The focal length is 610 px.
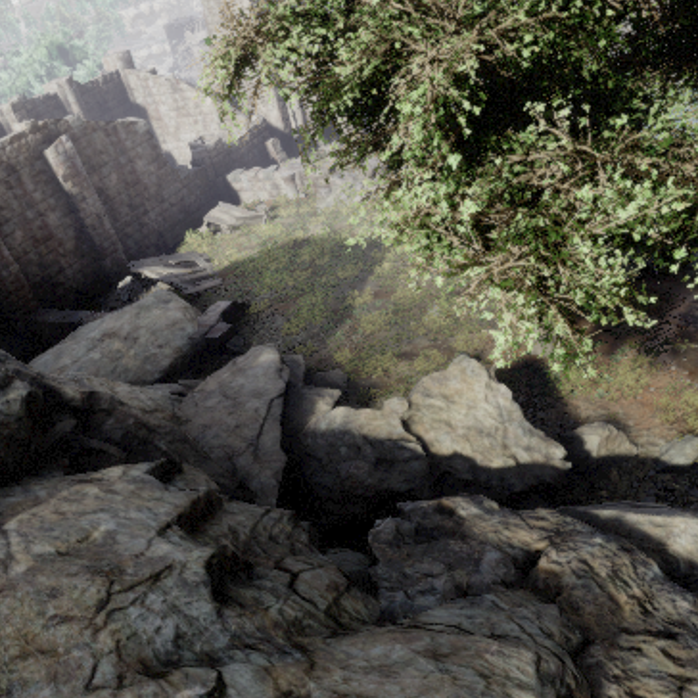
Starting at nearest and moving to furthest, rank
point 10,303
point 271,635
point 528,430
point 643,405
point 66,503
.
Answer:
point 271,635
point 66,503
point 528,430
point 643,405
point 10,303

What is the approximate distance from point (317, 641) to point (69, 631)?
2.01 meters

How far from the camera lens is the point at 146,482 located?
7639 mm

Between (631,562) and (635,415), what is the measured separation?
7.19m

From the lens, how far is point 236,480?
1123 centimetres

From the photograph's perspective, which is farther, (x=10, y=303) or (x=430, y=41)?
(x=10, y=303)

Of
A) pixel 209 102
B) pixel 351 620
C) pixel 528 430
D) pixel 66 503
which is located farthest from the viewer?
pixel 209 102

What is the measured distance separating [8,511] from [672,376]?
13.0 metres

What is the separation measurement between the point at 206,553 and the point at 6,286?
909 inches

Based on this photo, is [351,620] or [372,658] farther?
[351,620]

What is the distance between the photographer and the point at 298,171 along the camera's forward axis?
32.4m

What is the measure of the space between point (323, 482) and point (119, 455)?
4.05 metres

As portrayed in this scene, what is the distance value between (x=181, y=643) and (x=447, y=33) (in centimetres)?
690

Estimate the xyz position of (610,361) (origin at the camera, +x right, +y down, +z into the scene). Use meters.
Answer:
(6.19, 0.35, 14.66)

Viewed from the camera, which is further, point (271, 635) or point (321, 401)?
point (321, 401)

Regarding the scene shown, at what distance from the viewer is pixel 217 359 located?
20.5 m

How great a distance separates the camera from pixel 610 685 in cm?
479

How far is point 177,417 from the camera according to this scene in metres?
14.2

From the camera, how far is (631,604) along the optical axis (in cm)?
592

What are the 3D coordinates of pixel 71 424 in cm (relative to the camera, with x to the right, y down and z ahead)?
(-477, 134, 1041)

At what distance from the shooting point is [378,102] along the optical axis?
9.51m

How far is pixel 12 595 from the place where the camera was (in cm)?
514

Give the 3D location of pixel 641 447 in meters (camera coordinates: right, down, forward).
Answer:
(5.79, 2.00, 12.12)
